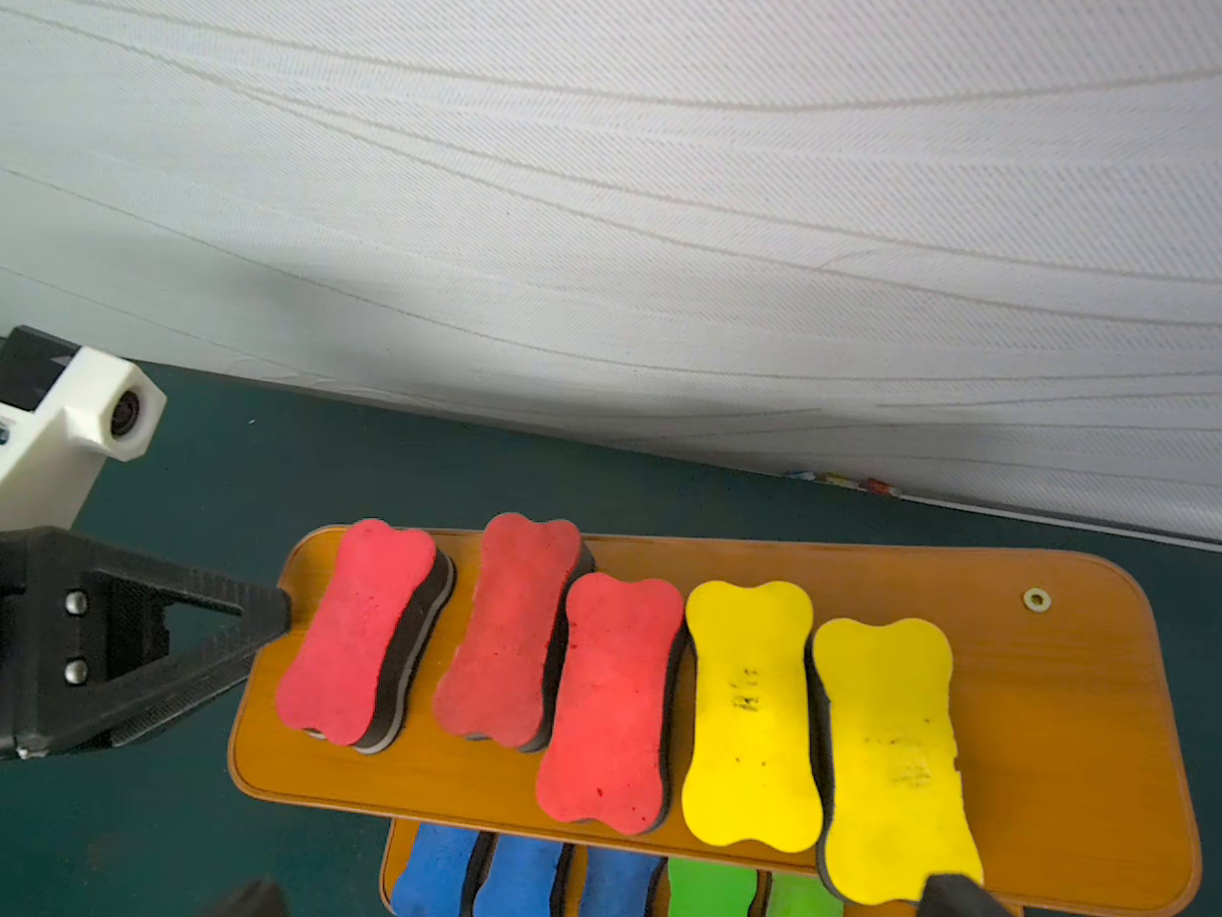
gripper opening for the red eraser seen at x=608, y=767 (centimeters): 3.3
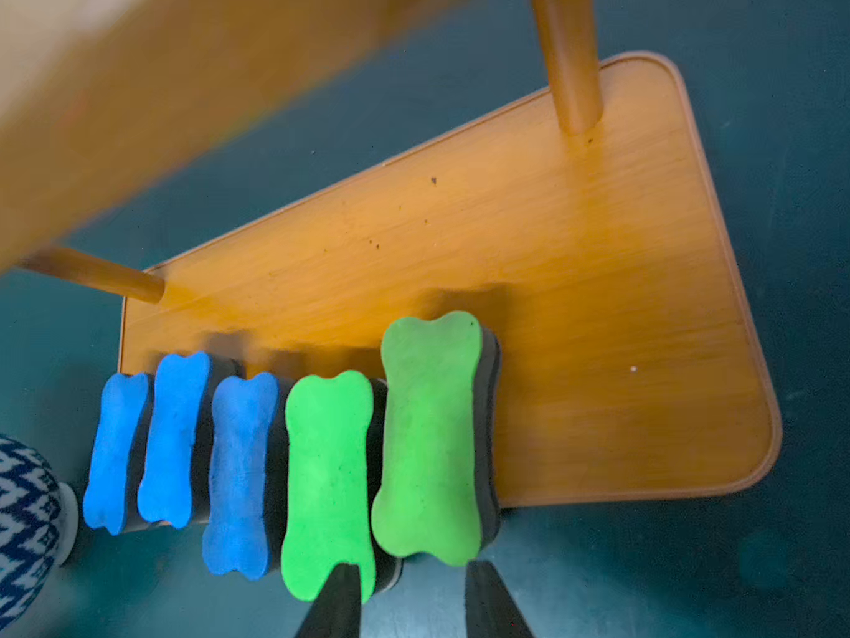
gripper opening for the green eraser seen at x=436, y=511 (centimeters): 3.2
